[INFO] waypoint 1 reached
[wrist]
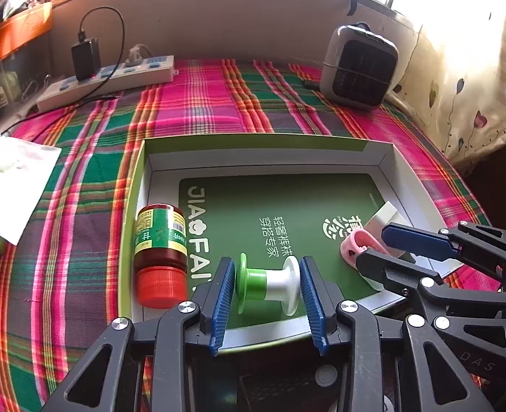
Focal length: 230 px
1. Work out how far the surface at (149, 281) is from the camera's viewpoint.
around 10.2 cm
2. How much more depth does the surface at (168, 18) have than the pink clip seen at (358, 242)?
around 18.0 cm
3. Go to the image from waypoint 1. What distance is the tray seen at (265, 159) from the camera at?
around 19.5 cm
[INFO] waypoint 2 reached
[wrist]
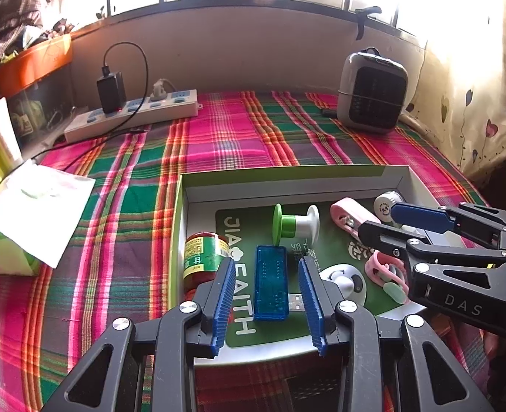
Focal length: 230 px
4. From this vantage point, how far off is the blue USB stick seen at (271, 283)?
around 14.1 cm
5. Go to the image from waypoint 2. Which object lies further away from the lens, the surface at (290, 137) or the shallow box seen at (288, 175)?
the surface at (290, 137)
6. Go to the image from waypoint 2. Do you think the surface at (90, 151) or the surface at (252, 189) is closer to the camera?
the surface at (252, 189)
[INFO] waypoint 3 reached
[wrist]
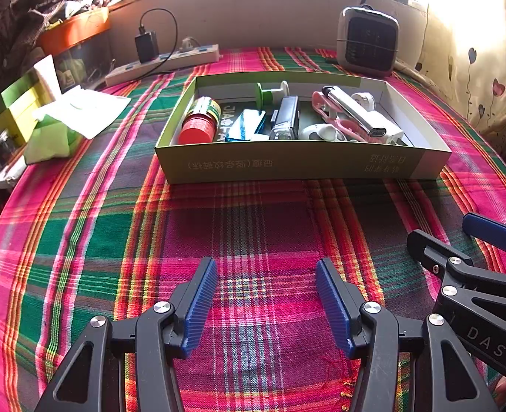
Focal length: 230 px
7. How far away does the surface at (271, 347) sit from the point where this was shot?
around 9.8 cm
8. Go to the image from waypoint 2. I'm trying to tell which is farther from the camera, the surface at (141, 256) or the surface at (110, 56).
the surface at (110, 56)
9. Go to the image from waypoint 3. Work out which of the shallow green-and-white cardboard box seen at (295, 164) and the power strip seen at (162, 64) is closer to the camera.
the shallow green-and-white cardboard box
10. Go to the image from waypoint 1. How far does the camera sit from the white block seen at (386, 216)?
around 15.9 cm
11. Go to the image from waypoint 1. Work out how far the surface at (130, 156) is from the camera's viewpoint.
around 19.1 cm
